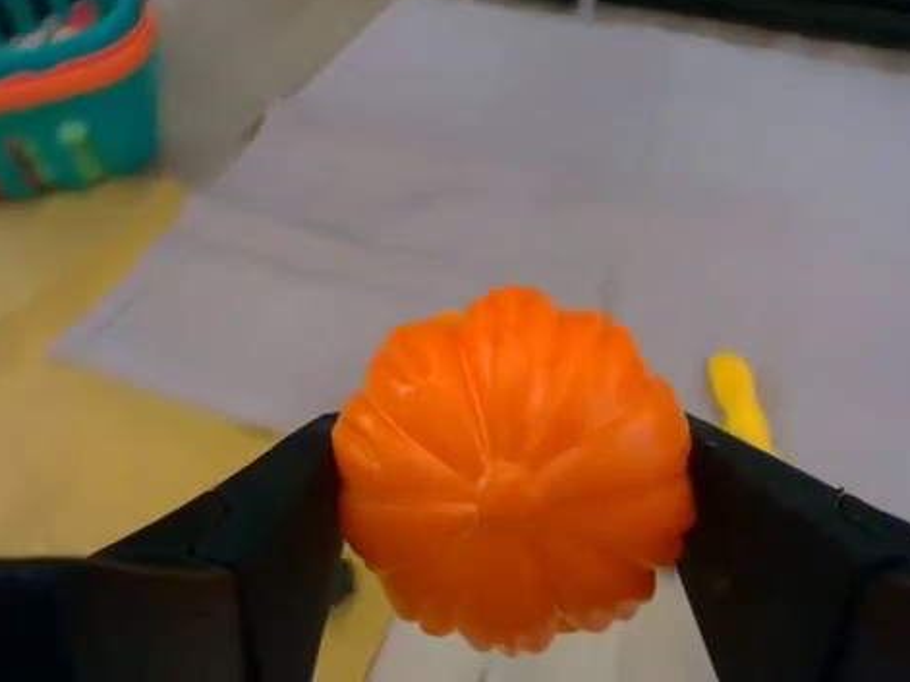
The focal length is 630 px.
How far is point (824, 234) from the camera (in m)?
0.34
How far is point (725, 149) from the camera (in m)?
0.40
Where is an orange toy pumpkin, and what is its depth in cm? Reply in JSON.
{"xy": [514, 466], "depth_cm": 7.4}
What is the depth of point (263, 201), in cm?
35.4
